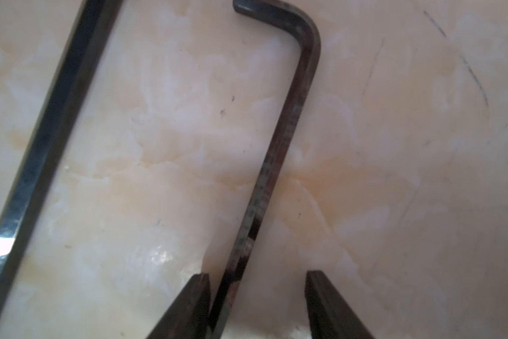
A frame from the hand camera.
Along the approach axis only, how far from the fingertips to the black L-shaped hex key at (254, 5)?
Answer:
Still 0.045m.
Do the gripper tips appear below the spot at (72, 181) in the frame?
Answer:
Yes.
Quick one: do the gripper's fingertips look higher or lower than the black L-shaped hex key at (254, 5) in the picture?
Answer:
In the picture, the gripper's fingertips appear lower than the black L-shaped hex key at (254, 5).
